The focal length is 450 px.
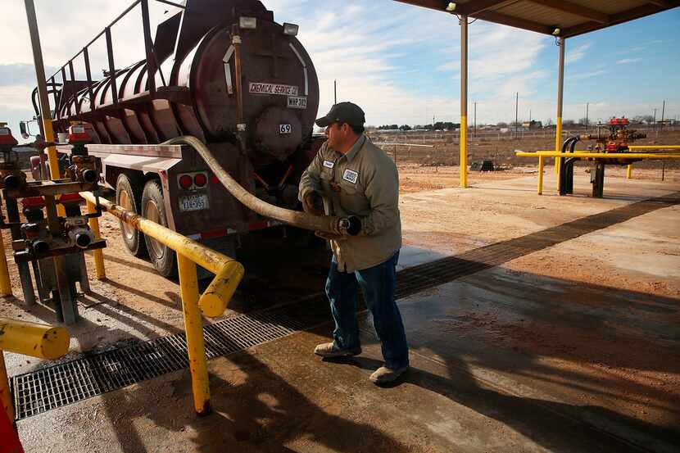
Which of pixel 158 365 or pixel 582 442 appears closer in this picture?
pixel 582 442

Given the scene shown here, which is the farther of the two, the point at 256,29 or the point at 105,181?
the point at 105,181

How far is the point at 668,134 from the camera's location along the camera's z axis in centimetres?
4481

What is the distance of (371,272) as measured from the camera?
304 cm

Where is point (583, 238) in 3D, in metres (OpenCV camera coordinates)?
(3.83, 0.19, 6.99)

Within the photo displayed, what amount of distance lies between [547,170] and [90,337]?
1811cm

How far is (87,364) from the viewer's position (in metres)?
3.51

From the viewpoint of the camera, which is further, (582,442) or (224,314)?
(224,314)

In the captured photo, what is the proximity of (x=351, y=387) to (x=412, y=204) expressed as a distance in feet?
25.8

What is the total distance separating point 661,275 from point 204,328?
5.13 metres

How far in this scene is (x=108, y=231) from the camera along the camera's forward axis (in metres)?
8.43

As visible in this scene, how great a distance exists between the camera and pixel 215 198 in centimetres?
479

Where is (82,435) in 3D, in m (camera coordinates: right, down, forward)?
(-1.54, 1.25, 2.66)

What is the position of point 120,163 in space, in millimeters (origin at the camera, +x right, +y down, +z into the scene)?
(-2971, -852, 6012)

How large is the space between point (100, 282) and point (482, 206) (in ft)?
25.5

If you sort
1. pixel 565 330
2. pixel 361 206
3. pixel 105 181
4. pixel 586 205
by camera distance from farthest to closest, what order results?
pixel 586 205 > pixel 105 181 > pixel 565 330 > pixel 361 206

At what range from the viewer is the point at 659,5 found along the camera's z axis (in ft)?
41.8

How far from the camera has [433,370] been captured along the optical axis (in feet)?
10.7

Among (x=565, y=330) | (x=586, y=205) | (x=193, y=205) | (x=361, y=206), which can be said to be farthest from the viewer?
(x=586, y=205)

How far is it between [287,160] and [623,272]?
442 cm

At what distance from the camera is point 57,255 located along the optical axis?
375 cm

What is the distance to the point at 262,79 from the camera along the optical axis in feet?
16.9

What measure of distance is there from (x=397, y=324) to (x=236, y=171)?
280 centimetres
